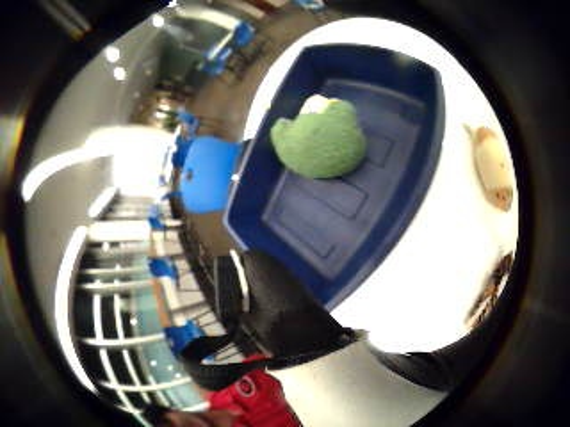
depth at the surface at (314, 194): 23.5 cm.
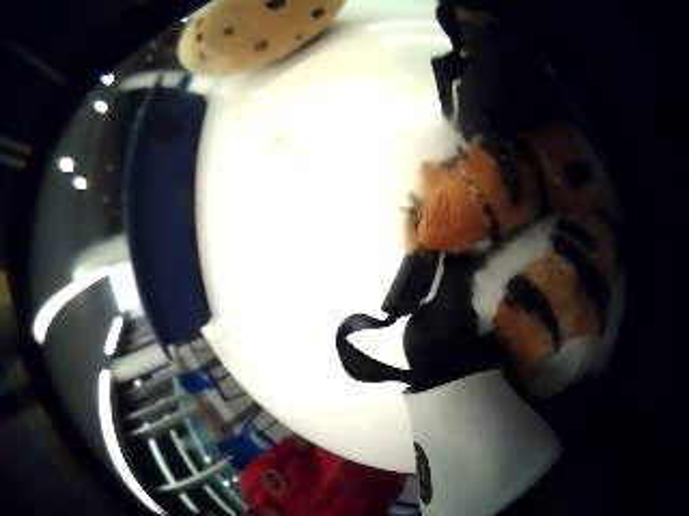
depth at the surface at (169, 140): 14.4 cm.
